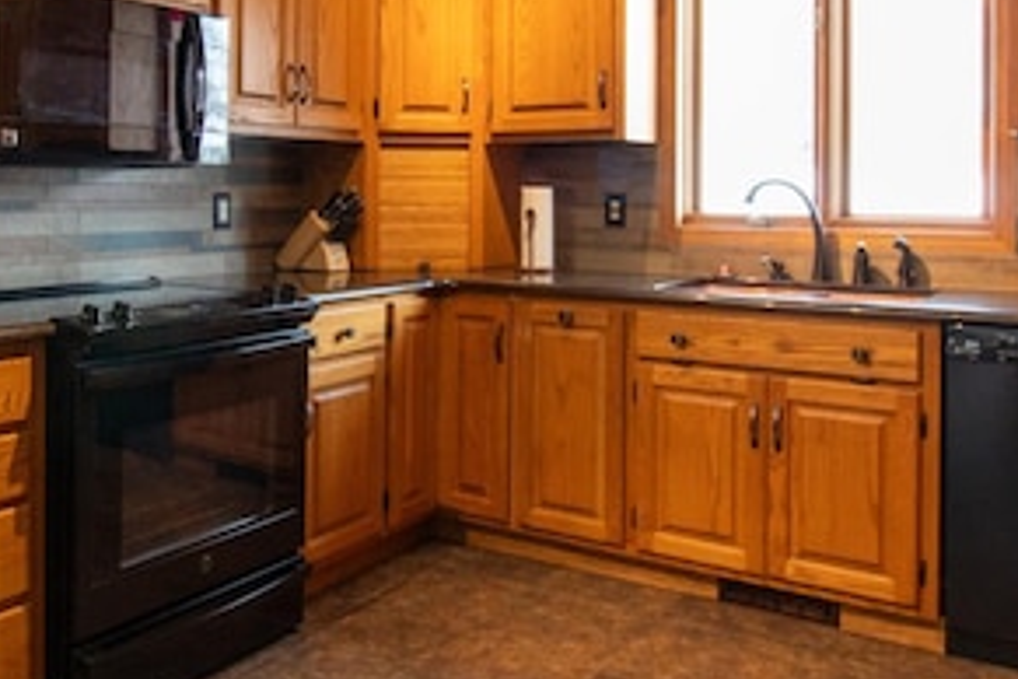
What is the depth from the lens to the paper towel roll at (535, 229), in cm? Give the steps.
Edges: (537, 184), (537, 272)
Physical size across the line of sight ≈ 33.1 cm
Apparent size = 272 - 184 = 88 px
Focal length ≈ 1070 px
Depth = focal length × physical size / apparent size = 1070 × 33.1 / 88 = 402.5 cm
